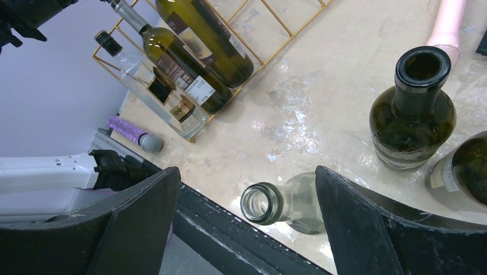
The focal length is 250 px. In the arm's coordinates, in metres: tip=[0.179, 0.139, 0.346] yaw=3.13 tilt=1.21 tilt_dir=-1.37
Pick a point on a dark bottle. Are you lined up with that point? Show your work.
Dark bottle: at (457, 184)
Going straight down, the gripper lands at: (270, 192)
Gap right in the picture ~ 0.132 m
Gap up in the picture ~ 0.013 m
Picture right, in the arm's axes = (cos(yaw), sin(yaw)) = (cos(3.13), sin(3.13)) = (-1.000, 0.012)
Picture up, in the arm's axes = (-sin(yaw), cos(yaw)) = (-0.012, -1.000)
Move = gap right * picture right + gap up * picture up = 0.132 * (-1.000, 0.012) + 0.013 * (-0.012, -1.000) = (-0.132, -0.011) m
Target = tip + move = (0.179, 0.139) + (-0.132, -0.011) = (0.047, 0.128) m
Length of the move = sqrt((-0.132)**2 + (-0.011)**2) = 0.132 m
Lined up (within 0.02 m)? 0.132 >= 0.02, so no
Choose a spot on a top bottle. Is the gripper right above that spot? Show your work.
Top bottle: at (188, 15)
Going straight down, the gripper lands at: (270, 192)
Gap right in the picture ~ -0.164 m
Gap up in the picture ~ 0.302 m
Picture right, in the arm's axes = (cos(yaw), sin(yaw)) = (cos(3.13), sin(3.13)) = (-1.000, 0.012)
Picture up, in the arm's axes = (-sin(yaw), cos(yaw)) = (-0.012, -1.000)
Move = gap right * picture right + gap up * picture up = -0.164 * (-1.000, 0.012) + 0.302 * (-0.012, -1.000) = (0.160, -0.304) m
Target = tip + move = (0.179, 0.139) + (0.160, -0.304) = (0.339, -0.165) m
Length of the move = sqrt(0.160**2 + (-0.304)**2) = 0.344 m
Lined up (within 0.02 m)? 0.344 >= 0.02, so no
